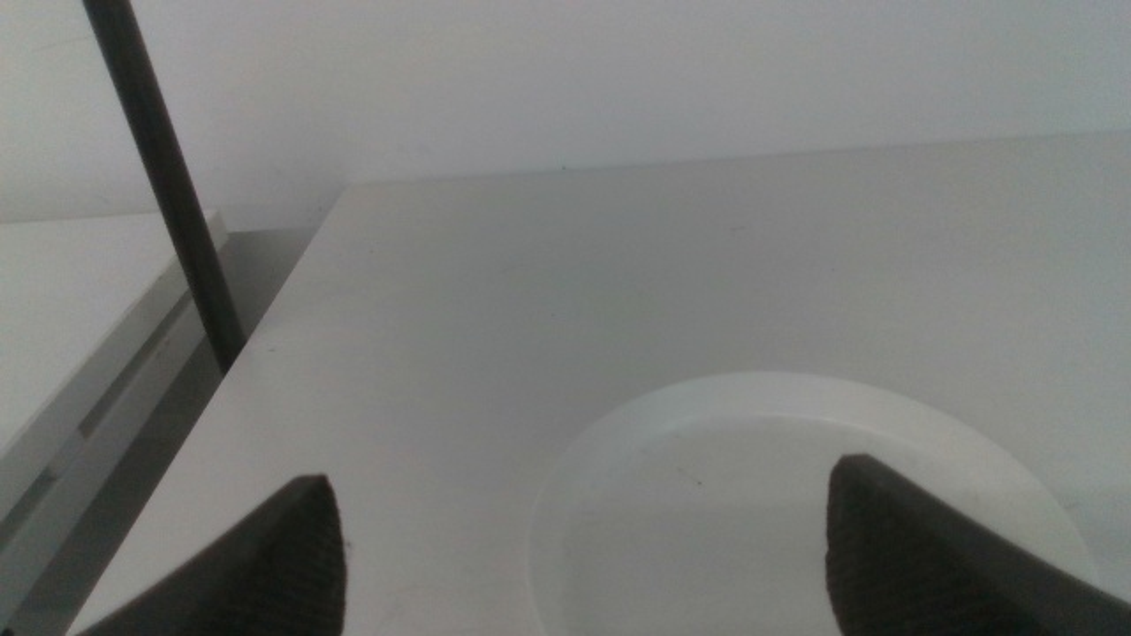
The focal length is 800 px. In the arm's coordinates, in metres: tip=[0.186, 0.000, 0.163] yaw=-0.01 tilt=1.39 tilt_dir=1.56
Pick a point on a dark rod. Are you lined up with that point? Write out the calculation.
Dark rod: pixel (198, 258)
Where the gripper would land if it went straight down: below the picture
Error right in the picture ≈ -0.193 m
Error up in the picture ≈ 0.284 m
Picture right, in the arm's axes = (cos(yaw), sin(yaw)) = (cos(-0.01), sin(-0.01)) = (1.000, -0.010)
Picture up, in the arm's axes = (-sin(yaw), cos(yaw)) = (0.010, 1.000)
Move = error right × picture right + error up × picture up = -0.193 × (1.000, -0.010) + 0.284 × (0.010, 1.000) = (-0.190, 0.286) m
Target = tip + move = (0.186, 0.000) + (-0.190, 0.286) = (-0.004, 0.286) m
Distance to move = √((-0.190)² + 0.286²) = 0.343 m
Lined up (within 0.02 m)? 0.343 ≥ 0.02, so no
